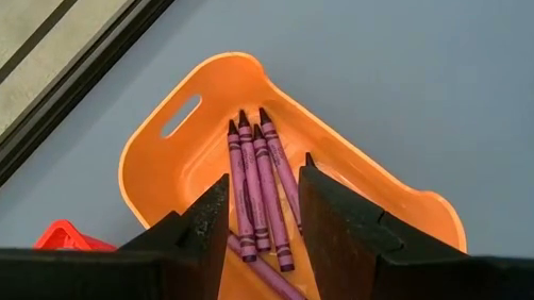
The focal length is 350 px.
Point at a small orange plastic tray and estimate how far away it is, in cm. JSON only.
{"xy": [174, 164], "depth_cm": 22.6}
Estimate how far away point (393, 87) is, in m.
0.222
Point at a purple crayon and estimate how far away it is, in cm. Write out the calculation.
Position in the image: (281, 239)
Endpoints: (254, 124), (288, 271)
Size in pixels = √((288 − 254)² + (271 − 124)²) = 151 px
Real size ≈ 9.1 cm
Distance from the camera = focal length × real size / size in pixels = 350 × 9.1 / 151 = 21.1 cm
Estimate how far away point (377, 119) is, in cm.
21.9
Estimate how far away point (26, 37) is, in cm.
156.0
